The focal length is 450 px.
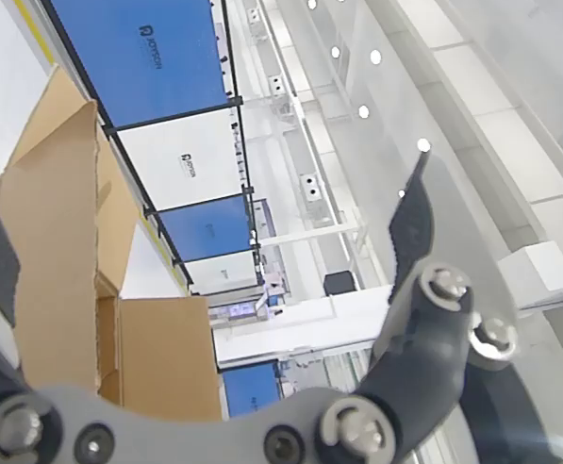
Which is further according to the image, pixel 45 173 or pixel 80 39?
pixel 80 39

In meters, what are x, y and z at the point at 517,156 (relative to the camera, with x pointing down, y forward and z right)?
(-0.838, 5.338, 2.534)

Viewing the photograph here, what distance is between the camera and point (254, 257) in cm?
533.3

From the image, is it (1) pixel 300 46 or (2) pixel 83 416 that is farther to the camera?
(1) pixel 300 46

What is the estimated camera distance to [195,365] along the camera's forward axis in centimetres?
56.9

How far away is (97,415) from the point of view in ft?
0.212

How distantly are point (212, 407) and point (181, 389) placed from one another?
4.1cm

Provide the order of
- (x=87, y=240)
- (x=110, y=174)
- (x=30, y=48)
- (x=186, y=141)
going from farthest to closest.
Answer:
(x=186, y=141) → (x=30, y=48) → (x=110, y=174) → (x=87, y=240)

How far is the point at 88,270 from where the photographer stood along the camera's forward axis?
0.228 meters

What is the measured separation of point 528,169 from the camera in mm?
5300

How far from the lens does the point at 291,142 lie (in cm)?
712.5

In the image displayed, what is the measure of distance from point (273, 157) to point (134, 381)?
21.552ft

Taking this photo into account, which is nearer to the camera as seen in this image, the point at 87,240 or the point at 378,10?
the point at 87,240

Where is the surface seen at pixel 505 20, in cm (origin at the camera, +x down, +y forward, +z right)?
(-237.4, 520.5, 254.4)

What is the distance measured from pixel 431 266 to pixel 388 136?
768.1cm

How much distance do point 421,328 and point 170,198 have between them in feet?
13.672

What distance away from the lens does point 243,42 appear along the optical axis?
670.7 centimetres

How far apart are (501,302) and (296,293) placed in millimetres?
7003

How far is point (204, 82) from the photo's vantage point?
2943 mm

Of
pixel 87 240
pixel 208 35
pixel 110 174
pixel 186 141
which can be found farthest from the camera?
pixel 186 141

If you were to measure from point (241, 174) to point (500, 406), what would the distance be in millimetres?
3931

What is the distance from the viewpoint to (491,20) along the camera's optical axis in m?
5.345

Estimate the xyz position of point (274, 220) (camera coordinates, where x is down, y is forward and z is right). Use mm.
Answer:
(-174, 6928, -92)
